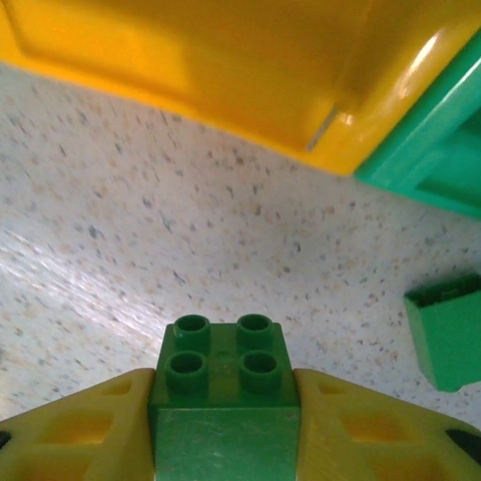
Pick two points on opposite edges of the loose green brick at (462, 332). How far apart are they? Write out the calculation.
Physical size: about 4.2 cm
Opposite edges: (449, 278), (474, 382)
Size in the image = sqrt((474 - 449)^2 + (382 - 278)^2) = 107 px
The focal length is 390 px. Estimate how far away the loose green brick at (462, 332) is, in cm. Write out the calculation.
Depth = focal length * physical size / size in the image = 390 * 4.2 / 107 = 15.3 cm
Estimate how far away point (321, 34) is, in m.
0.107
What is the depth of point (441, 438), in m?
0.060
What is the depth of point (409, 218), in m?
0.155
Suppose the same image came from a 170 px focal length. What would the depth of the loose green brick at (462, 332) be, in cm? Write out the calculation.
Depth = focal length * physical size / size in the image = 170 * 4.2 / 107 = 6.7 cm
